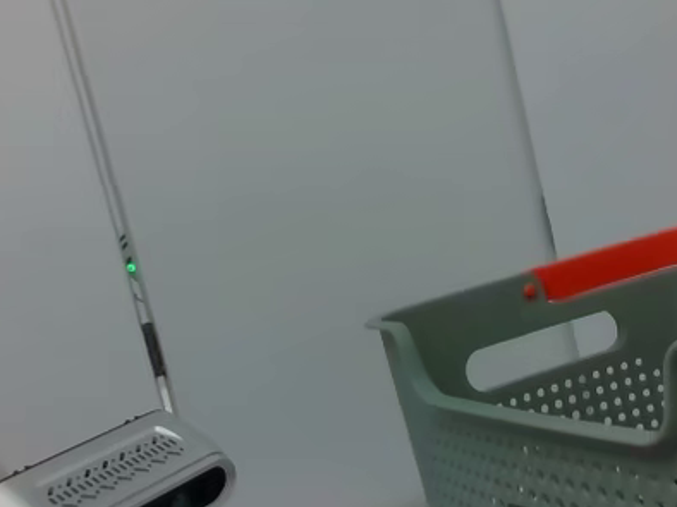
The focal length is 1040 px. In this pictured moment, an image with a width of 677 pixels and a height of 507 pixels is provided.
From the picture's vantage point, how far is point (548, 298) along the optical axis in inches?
25.69

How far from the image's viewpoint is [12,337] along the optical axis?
0.778 metres

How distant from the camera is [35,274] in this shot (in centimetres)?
78.2

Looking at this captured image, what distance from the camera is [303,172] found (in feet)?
2.751

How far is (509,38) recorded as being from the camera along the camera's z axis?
885 millimetres

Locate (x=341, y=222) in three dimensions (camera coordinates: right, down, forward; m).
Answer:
(0.002, -0.025, 0.848)

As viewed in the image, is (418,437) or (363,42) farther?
(363,42)

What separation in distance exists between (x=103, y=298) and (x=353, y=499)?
0.852 feet

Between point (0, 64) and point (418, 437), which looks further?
point (0, 64)

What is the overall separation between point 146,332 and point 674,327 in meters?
0.388

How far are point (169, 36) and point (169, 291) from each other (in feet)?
0.645

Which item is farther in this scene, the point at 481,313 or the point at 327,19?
the point at 327,19

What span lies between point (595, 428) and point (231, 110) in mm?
499

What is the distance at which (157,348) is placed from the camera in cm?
80.7

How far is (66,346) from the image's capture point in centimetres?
78.8

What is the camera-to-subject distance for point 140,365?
2.635 feet

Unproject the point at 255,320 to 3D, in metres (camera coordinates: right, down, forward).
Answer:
(-0.067, 0.054, 0.828)

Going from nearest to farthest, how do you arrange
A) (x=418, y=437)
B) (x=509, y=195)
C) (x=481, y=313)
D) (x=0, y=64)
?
(x=418, y=437) < (x=481, y=313) < (x=0, y=64) < (x=509, y=195)

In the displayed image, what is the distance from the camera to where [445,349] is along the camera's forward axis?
2.031 feet

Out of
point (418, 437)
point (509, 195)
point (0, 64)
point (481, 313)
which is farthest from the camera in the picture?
point (509, 195)

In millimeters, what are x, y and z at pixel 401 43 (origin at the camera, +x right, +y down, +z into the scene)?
(52, -173, 861)

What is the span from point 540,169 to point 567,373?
28.2 cm

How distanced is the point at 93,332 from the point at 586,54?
17.05 inches
